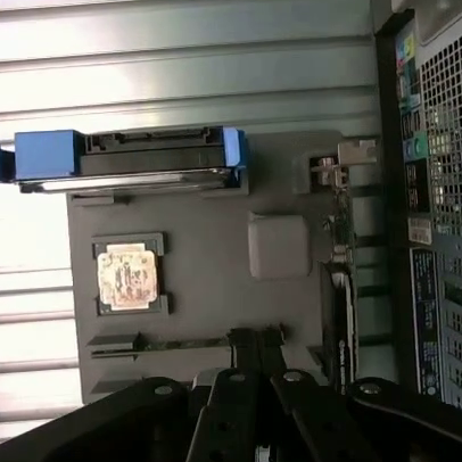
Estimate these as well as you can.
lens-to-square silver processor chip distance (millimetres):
333
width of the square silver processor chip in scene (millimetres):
43
